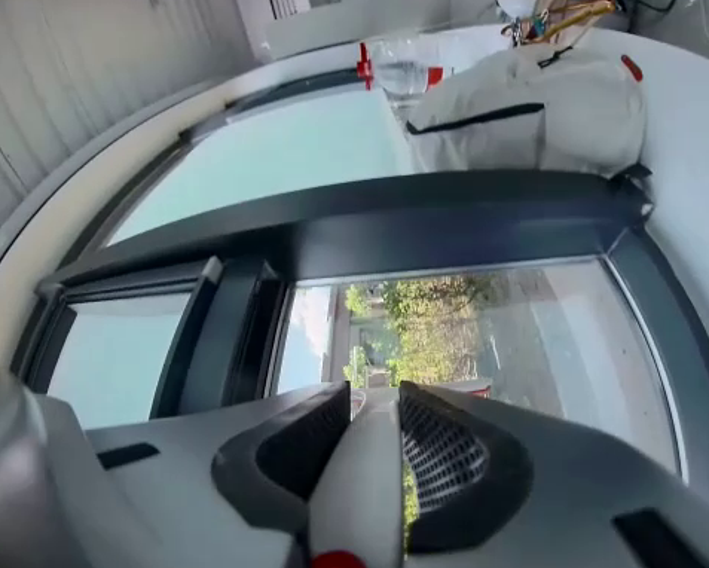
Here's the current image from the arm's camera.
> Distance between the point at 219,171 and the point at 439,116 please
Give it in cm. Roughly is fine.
Roughly 86 cm.
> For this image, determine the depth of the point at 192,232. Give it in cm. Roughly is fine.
Looks like 30 cm.
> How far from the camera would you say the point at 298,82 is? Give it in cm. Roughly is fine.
190 cm or so.
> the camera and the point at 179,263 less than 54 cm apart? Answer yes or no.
Yes
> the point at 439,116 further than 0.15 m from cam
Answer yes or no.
Yes
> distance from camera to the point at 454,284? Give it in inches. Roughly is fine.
Somewhere near 13 in.
